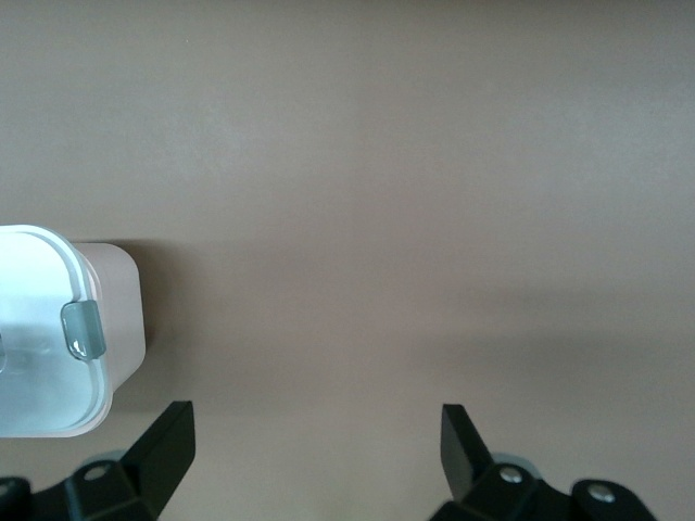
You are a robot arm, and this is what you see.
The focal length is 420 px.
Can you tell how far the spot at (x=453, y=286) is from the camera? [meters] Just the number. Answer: 0.583
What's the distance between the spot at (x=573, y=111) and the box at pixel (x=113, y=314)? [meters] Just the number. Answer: 0.631
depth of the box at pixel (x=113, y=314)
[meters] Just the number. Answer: 0.498
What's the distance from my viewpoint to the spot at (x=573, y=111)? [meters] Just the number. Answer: 0.542
